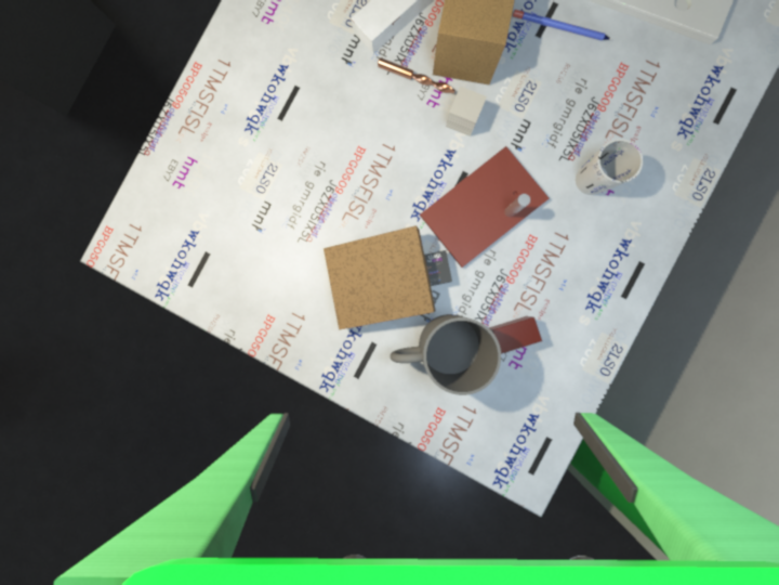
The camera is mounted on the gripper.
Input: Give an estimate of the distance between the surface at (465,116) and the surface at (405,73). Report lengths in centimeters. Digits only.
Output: 10.7
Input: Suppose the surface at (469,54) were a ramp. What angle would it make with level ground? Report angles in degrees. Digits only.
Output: 90
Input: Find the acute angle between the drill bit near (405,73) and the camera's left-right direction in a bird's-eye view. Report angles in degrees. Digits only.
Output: 23
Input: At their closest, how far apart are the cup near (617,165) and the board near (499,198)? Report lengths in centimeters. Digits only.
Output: 4.1
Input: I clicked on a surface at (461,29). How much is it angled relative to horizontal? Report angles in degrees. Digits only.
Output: 1
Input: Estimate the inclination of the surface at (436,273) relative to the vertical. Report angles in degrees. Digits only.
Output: 90
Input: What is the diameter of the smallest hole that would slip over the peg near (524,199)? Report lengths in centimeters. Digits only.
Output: 1.4
